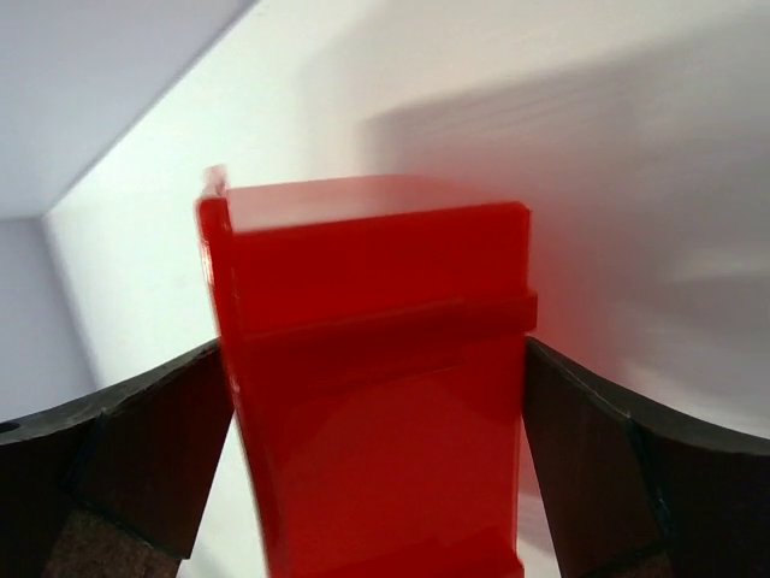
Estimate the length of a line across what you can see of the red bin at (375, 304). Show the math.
Physical span ~ 7.8 cm
Edge pixels: (229, 377), (521, 377)
Apparent span = 521 - 229 = 292 px
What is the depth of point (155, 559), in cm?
9.7
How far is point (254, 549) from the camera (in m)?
0.48
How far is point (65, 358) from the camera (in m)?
0.89
